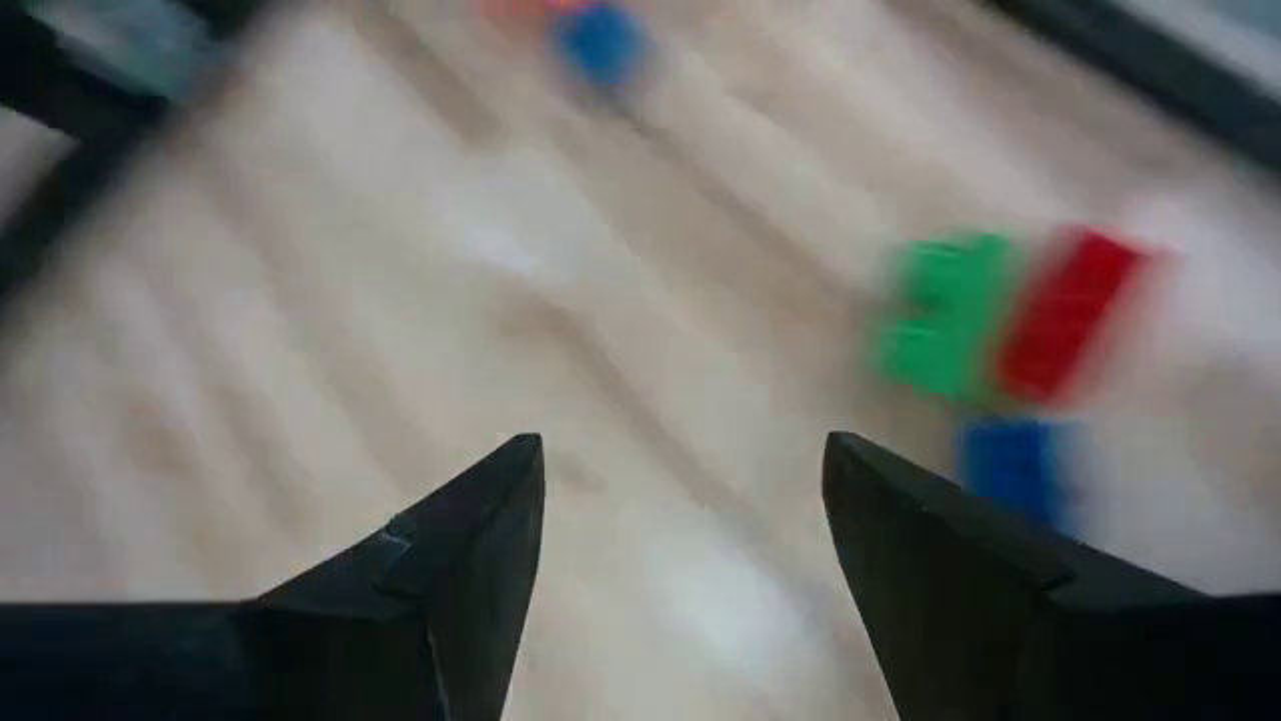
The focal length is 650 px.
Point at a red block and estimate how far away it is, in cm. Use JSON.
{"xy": [1077, 287], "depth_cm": 23.3}
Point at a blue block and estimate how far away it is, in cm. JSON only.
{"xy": [1011, 467], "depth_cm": 23.1}
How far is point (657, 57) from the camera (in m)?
0.335
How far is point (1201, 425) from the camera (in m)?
0.233
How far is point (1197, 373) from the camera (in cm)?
23.6
